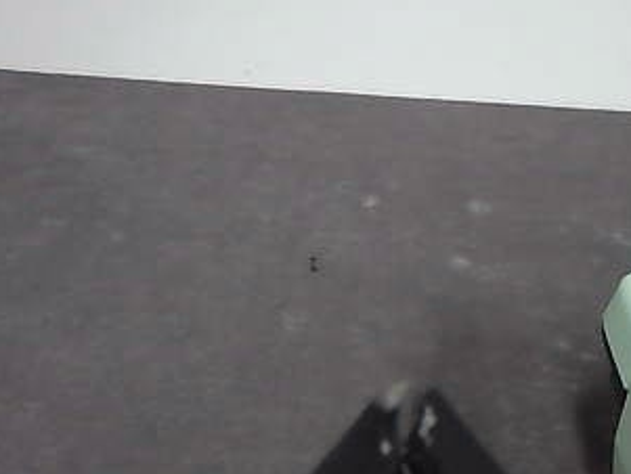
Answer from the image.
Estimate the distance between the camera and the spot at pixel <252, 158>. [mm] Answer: 603 mm.
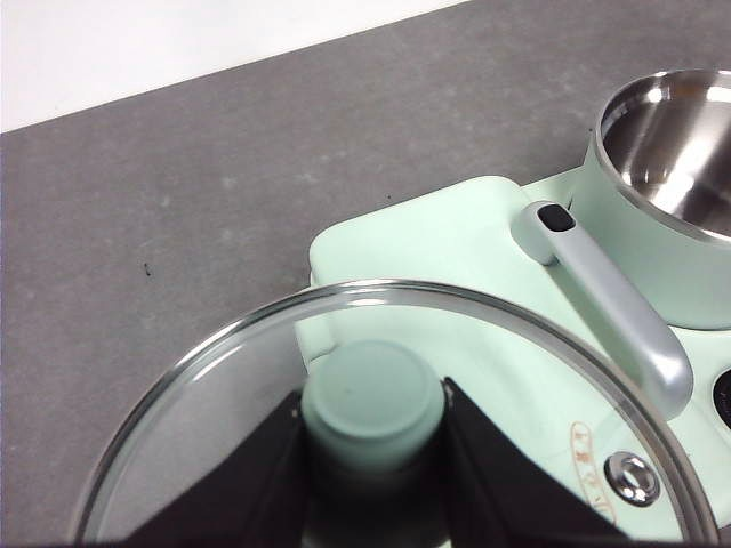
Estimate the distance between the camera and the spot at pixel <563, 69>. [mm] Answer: 601 mm.
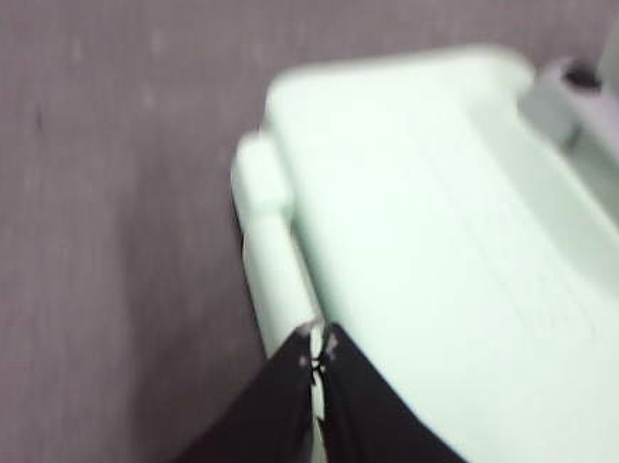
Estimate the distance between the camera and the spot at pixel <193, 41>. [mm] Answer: 533 mm.
